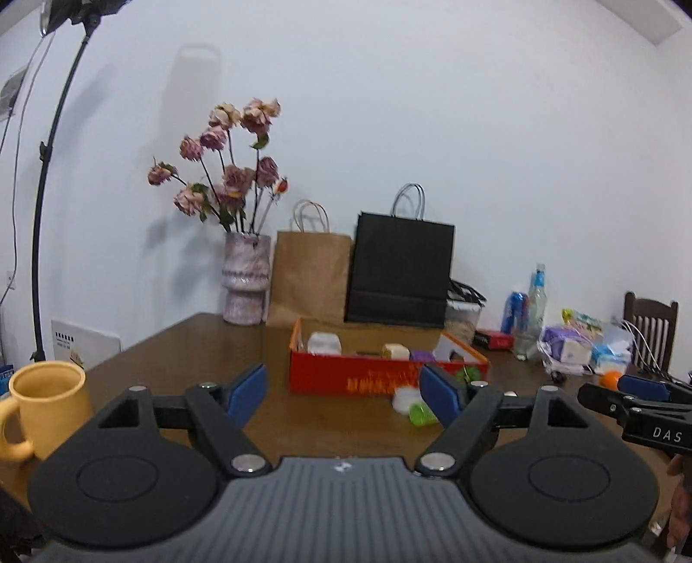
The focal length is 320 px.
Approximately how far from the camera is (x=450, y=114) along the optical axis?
2.804 feet

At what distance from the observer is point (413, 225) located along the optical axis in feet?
2.612

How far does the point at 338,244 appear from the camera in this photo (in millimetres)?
846

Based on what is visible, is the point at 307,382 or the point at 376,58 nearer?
the point at 307,382

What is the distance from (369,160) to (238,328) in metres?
0.583

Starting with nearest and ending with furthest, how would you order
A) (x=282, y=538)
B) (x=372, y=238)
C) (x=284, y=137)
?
1. (x=282, y=538)
2. (x=372, y=238)
3. (x=284, y=137)

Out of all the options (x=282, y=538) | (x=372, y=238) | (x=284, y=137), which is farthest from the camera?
(x=284, y=137)

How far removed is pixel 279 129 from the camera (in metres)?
0.860

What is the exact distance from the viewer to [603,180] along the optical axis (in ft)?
2.863

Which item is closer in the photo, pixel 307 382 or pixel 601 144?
pixel 307 382

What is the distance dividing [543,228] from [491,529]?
1.087 meters

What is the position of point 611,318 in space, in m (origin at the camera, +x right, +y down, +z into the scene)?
(1.039, 0.116, 0.935)

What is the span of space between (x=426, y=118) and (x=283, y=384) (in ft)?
2.727

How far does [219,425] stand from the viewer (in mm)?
73

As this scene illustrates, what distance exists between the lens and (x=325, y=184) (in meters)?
0.882

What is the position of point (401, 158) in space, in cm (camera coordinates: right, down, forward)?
(16.5, -37.6, 87.3)

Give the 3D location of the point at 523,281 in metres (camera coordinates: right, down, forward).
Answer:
(0.571, -0.023, 0.918)

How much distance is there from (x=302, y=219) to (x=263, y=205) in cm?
12.1

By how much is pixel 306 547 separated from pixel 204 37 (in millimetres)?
1304

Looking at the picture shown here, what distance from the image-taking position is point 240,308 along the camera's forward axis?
814 mm

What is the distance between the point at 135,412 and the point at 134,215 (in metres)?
1.061

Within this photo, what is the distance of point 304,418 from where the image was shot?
1.327 ft

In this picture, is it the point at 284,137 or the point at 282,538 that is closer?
the point at 282,538
